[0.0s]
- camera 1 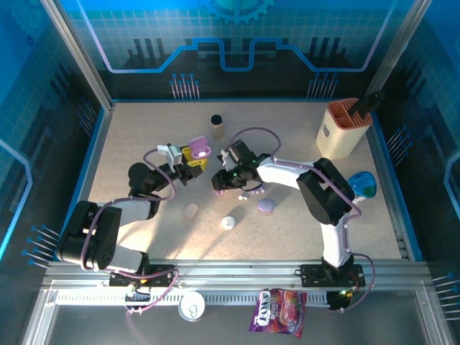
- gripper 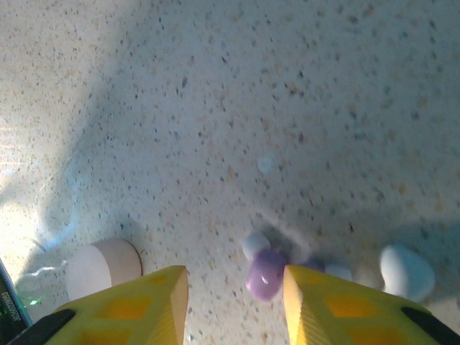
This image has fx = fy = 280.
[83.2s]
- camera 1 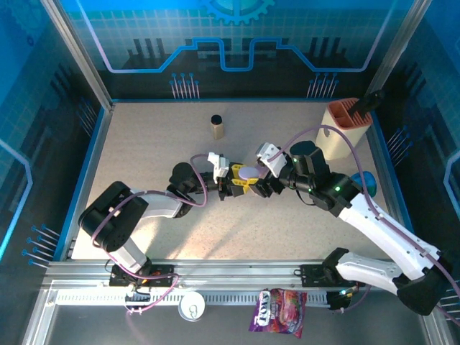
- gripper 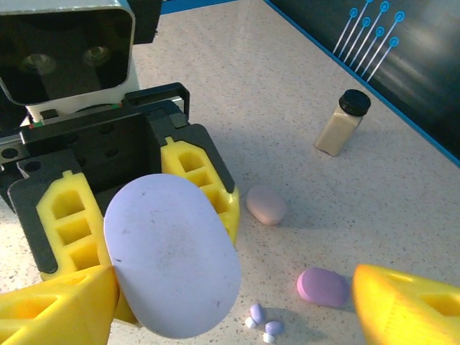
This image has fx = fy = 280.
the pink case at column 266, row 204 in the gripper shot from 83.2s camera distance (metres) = 0.380
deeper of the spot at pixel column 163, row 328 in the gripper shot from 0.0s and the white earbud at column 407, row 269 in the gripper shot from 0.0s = white earbud at column 407, row 269 in the gripper shot from 0.0s
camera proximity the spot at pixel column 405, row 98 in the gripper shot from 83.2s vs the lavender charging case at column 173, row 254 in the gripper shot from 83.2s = lavender charging case at column 173, row 254 in the gripper shot from 83.2s
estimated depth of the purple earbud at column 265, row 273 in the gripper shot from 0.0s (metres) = 0.111
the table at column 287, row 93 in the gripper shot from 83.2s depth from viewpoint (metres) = 0.548
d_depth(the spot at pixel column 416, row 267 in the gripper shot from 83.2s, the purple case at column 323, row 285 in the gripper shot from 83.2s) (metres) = 0.055
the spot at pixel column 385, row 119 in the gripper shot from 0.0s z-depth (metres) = 0.095
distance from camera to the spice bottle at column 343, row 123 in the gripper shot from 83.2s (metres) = 0.412
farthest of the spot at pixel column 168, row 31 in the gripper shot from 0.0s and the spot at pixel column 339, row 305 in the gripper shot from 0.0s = spot at pixel column 168, row 31 in the gripper shot from 0.0s
